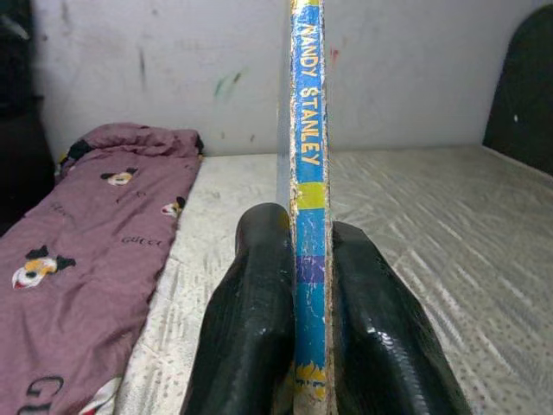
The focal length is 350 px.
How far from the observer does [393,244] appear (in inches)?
34.05

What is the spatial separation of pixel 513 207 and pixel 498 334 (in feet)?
1.918

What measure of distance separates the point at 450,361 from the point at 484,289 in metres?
0.228

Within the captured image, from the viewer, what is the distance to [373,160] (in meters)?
1.416

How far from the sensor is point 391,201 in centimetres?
107.5

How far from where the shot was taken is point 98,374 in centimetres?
51.7

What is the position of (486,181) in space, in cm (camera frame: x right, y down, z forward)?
(73.3, -8.0, 122.4)

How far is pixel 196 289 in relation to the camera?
0.725 metres

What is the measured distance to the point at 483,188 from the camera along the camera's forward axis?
117.9cm

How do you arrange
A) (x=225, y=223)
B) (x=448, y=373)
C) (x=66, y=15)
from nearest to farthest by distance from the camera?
1. (x=448, y=373)
2. (x=225, y=223)
3. (x=66, y=15)

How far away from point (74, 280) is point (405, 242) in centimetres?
75.6

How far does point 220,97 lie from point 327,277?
1.407 metres

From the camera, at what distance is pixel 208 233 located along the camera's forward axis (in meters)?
0.917

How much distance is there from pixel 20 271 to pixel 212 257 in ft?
1.350

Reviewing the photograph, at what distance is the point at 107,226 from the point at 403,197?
34.07 inches

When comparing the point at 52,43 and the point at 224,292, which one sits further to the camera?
the point at 52,43

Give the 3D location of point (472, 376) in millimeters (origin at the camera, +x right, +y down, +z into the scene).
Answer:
(301, 266, 539)

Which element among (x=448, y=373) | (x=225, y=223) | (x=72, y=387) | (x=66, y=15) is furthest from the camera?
(x=66, y=15)

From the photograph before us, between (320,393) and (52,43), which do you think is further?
(52,43)

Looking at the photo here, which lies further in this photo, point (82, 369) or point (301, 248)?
point (82, 369)

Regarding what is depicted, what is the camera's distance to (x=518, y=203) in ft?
3.547

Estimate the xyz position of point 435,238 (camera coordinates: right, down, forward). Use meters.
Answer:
(0.403, 0.085, 0.892)

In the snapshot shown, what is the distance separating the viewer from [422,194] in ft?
3.684
